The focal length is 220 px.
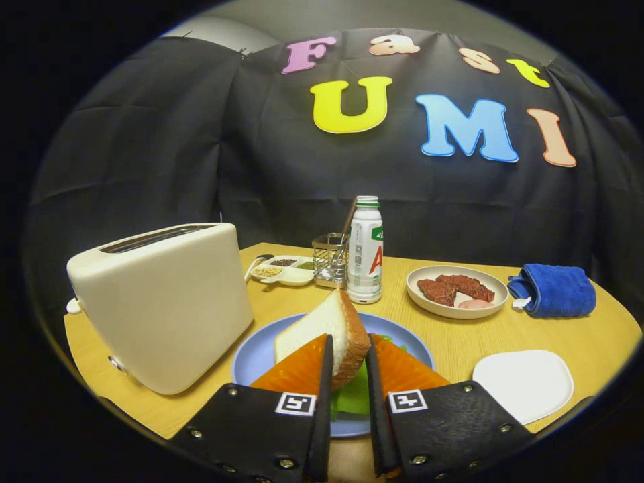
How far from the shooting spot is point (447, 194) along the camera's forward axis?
0.57m

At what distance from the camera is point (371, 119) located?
61.4 centimetres

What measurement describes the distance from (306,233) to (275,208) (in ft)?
0.54

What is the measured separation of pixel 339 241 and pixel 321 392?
17.54 inches

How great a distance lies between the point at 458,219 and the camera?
0.57m

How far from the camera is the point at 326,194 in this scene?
2.356 feet

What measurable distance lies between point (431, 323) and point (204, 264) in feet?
1.07

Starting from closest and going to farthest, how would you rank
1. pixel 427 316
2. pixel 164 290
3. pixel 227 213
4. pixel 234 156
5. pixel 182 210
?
pixel 164 290, pixel 427 316, pixel 182 210, pixel 234 156, pixel 227 213

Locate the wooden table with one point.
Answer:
(580, 335)

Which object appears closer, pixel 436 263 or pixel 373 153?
pixel 436 263

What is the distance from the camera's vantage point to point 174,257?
0.16 m

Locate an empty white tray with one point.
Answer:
(523, 382)

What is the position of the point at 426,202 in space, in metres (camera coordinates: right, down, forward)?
(0.321, -0.140, 0.606)

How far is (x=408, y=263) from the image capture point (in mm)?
577

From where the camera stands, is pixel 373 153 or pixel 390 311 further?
pixel 373 153

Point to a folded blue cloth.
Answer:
[553, 290]

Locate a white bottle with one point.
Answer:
(365,251)

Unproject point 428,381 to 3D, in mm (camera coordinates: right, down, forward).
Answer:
(46, 73, 68)

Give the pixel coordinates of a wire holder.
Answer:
[330, 258]

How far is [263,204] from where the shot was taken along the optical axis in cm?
81.3

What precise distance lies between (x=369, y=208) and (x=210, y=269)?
0.26 meters

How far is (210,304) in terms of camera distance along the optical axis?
0.675 ft

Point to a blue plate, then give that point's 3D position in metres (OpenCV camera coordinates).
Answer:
(258, 359), at (-0.076, 0.152, 0.203)
